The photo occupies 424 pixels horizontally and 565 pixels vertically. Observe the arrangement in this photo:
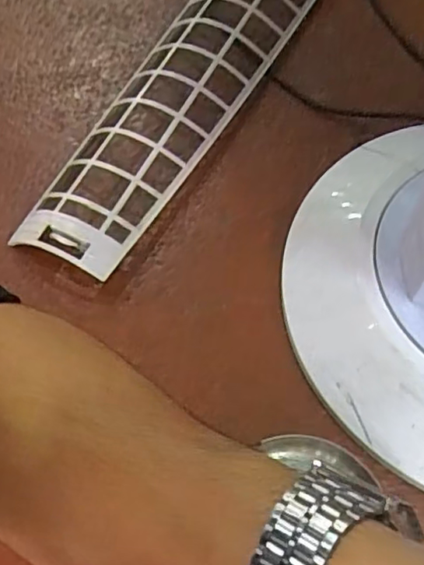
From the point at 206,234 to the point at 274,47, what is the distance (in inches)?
9.23

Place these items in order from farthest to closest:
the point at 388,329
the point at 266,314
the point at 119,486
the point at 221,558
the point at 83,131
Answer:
1. the point at 83,131
2. the point at 266,314
3. the point at 388,329
4. the point at 119,486
5. the point at 221,558

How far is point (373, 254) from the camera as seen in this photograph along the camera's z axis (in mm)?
443

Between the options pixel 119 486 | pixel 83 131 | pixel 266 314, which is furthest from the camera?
pixel 83 131

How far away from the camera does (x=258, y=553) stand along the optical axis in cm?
13.2

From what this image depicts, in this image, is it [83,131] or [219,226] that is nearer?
[219,226]

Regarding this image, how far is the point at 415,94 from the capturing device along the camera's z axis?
0.62 meters

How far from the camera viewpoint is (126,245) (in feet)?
1.63

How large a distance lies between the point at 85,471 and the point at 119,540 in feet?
0.07

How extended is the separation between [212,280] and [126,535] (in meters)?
0.35

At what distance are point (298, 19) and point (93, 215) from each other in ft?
1.04

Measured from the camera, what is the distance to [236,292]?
1.614 ft

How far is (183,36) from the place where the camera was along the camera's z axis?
59.4 centimetres

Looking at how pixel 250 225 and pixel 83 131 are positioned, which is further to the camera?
pixel 83 131

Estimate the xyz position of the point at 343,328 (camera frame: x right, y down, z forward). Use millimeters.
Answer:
(100, 35, 449)

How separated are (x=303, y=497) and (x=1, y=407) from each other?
10.2 centimetres

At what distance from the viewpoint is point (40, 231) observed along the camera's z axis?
1.625 feet

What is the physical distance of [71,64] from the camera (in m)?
0.65

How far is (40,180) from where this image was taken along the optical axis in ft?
1.79

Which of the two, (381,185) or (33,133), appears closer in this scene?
(381,185)

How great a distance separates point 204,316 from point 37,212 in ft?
0.57

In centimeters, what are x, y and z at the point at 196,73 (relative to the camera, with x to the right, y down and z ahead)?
(-1.6, -21.6, 59.8)

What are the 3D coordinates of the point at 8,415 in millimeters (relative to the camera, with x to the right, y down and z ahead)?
(-63, 41, 184)
